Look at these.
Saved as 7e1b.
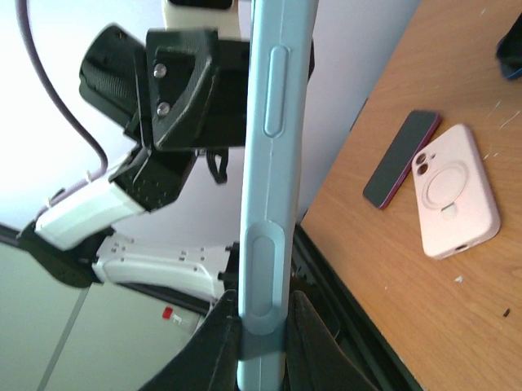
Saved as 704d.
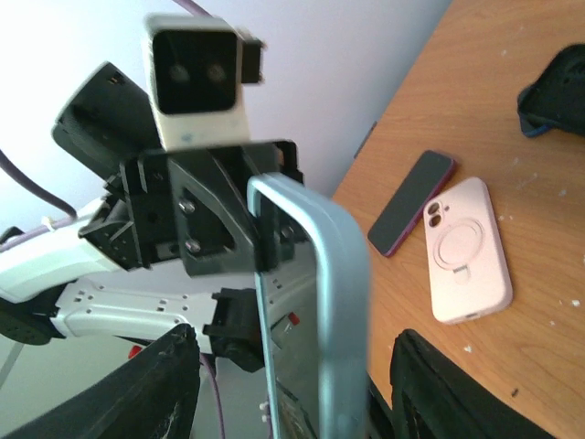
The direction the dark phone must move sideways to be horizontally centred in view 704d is left.
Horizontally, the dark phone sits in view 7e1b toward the right.
